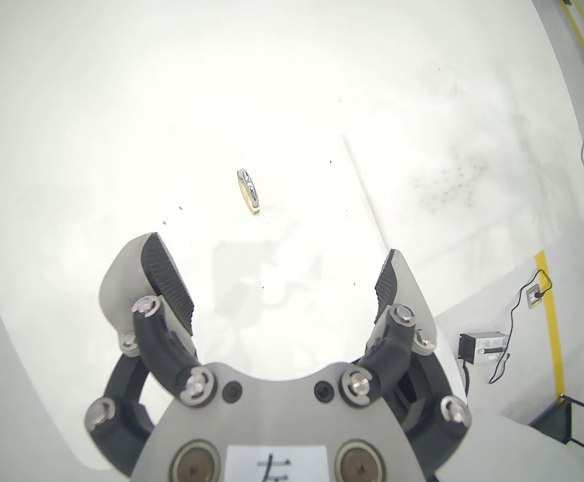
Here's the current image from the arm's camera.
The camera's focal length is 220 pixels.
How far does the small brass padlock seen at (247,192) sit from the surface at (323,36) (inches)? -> 9.4 in
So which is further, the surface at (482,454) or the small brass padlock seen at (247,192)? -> the surface at (482,454)
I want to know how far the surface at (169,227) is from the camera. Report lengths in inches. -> 9.5 in
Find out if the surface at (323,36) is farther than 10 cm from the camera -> yes
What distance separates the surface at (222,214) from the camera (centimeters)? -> 25.2 cm
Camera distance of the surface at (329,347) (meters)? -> 0.283 m
